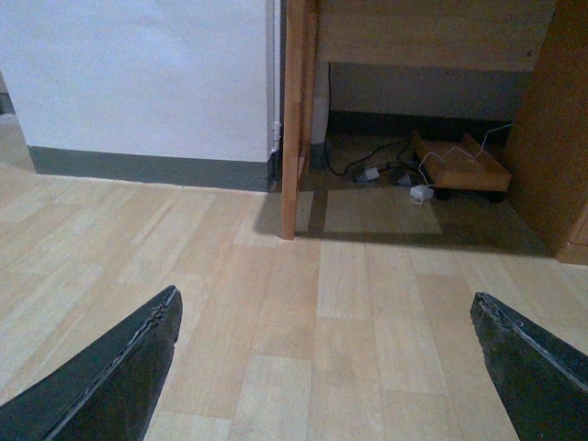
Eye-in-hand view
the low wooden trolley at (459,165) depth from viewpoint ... 135.3 centimetres
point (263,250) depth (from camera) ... 98.9 centimetres
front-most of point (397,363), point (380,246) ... point (397,363)
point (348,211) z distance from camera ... 118.3 centimetres
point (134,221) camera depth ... 108.8 centimetres
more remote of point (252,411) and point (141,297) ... point (141,297)
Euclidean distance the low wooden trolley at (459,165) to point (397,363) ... 91.9 centimetres
